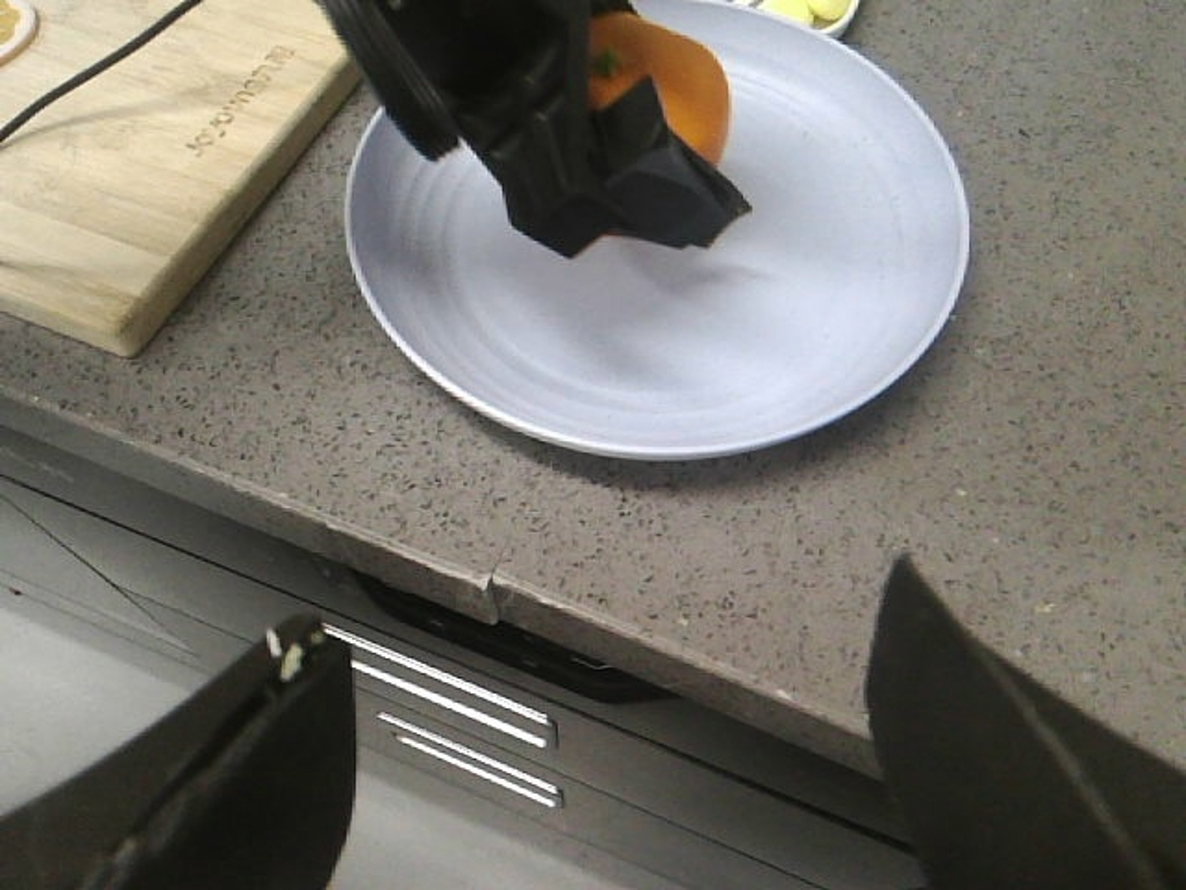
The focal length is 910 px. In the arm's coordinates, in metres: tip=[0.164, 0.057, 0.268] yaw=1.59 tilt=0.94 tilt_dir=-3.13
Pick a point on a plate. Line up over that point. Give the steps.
Plate: at (640, 351)
Spot straight below the gripper: (607, 866)
Offset right in the picture ≈ 0.015 m
Offset up in the picture ≈ 0.168 m
Picture right, in the arm's axes = (cos(yaw), sin(yaw)) = (cos(1.59), sin(1.59)) = (-0.019, 1.000)
Picture up, in the arm's axes = (-sin(yaw), cos(yaw)) = (-1.000, -0.019)
Move = offset right * picture right + offset up * picture up = 0.015 * (-0.019, 1.000) + 0.168 * (-1.000, -0.019) = (-0.168, 0.012) m
Target = tip + move = (0.164, 0.057) + (-0.168, 0.012) = (-0.004, 0.069) m
Length of the move = sqrt((-0.168)^2 + 0.012^2) = 0.168 m
Lined up before moving (within 0.02 m)? 0.168 >= 0.02, so no
